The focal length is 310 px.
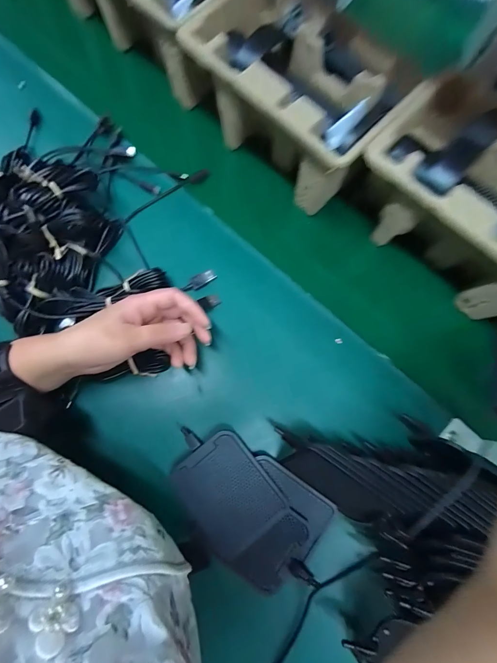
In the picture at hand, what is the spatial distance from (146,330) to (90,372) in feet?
0.232

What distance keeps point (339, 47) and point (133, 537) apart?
0.475 metres

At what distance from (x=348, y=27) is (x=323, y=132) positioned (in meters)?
0.119

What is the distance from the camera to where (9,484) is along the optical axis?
0.192 metres

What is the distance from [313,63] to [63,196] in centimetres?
31.3

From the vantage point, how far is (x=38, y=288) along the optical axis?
31.7 cm

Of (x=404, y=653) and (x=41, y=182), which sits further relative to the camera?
(x=41, y=182)

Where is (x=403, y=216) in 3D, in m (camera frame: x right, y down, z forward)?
(0.163, -0.121, 0.332)

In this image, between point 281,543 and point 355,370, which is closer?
point 281,543

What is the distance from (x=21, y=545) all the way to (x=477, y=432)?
40.1cm

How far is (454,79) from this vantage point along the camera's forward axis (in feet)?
1.018

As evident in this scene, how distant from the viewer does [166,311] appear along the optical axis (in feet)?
0.984

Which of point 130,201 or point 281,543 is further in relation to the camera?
point 130,201

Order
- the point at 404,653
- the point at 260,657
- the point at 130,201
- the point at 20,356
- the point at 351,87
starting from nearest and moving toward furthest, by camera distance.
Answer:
the point at 404,653
the point at 20,356
the point at 260,657
the point at 351,87
the point at 130,201

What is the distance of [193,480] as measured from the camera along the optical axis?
301 mm

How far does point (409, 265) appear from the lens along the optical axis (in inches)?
16.02

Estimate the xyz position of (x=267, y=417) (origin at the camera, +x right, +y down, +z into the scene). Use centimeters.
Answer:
(1.9, 9.5, 33.5)

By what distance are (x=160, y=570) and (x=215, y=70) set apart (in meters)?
0.426

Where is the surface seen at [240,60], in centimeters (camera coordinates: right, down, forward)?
(-1.0, -29.3, 33.2)

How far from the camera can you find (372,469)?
0.257 metres

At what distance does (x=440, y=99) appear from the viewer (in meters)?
0.326

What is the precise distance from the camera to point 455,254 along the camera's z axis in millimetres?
358

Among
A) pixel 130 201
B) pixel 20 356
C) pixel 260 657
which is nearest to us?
pixel 20 356
